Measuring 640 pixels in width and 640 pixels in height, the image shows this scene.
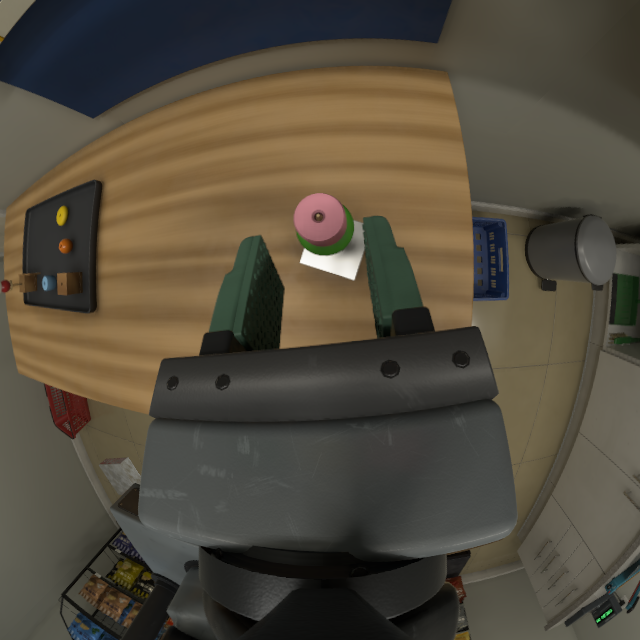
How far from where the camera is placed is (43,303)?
37.0 cm

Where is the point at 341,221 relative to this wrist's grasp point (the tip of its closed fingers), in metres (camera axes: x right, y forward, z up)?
(0.012, 0.012, 0.022)

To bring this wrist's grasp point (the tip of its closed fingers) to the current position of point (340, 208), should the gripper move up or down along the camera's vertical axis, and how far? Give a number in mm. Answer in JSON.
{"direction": "up", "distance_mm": 29}

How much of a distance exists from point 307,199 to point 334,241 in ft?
0.094

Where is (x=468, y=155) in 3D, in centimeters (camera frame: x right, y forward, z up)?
(34.3, 49.5, 38.0)

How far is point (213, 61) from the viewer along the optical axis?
20.6 centimetres

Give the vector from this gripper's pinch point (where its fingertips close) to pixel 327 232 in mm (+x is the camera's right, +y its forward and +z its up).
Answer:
(4, 13, 16)

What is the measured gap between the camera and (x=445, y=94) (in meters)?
0.238

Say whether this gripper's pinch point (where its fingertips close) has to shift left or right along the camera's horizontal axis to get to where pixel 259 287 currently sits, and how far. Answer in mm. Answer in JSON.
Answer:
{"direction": "left", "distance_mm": 24}

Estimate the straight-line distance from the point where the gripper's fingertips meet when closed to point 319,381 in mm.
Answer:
78

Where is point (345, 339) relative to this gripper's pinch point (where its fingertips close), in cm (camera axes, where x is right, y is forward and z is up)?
(2.9, 18.1, -5.2)

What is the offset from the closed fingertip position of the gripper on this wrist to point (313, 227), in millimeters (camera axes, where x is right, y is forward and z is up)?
(-3, 14, 19)

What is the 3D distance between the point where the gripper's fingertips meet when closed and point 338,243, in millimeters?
43

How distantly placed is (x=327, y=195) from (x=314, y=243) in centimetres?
2.8

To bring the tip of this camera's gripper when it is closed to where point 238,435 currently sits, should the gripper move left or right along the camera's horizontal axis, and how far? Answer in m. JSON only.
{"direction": "left", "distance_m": 0.019}

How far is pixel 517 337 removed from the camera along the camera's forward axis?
3.373ft

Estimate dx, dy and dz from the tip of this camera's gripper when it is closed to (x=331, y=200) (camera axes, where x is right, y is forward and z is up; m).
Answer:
(0.007, 0.010, 0.034)

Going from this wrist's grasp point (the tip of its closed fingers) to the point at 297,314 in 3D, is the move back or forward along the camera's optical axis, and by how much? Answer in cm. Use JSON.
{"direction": "forward", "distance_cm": 18.3}

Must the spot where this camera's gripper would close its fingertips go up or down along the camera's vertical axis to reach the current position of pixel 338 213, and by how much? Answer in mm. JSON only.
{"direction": "up", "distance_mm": 26}

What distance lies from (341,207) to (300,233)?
2.6 cm
